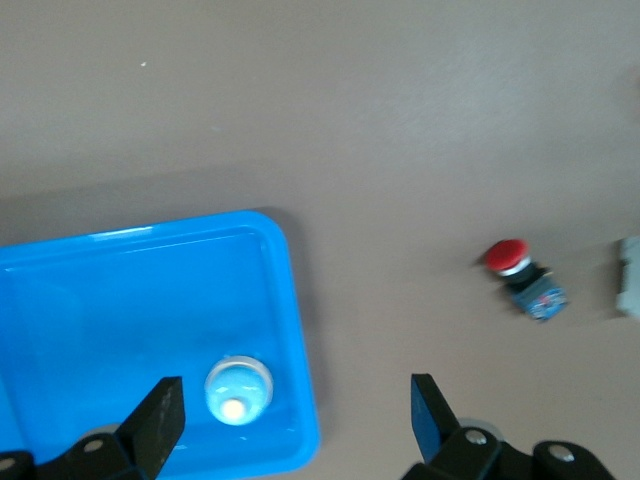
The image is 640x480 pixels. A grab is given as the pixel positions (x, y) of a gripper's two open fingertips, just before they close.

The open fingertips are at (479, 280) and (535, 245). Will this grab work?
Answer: Yes

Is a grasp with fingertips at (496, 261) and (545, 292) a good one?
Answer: No

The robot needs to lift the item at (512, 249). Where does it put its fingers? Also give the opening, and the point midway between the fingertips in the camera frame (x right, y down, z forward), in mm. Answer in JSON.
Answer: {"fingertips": [[495, 296], [546, 256]], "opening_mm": 61, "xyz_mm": [193, 34, 375]}

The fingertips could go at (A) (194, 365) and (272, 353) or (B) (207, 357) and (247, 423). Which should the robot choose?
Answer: B

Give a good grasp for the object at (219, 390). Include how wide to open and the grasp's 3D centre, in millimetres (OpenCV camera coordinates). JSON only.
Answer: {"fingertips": [[197, 373], [281, 397]], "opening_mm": 85, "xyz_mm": [-81, 142, 380]}

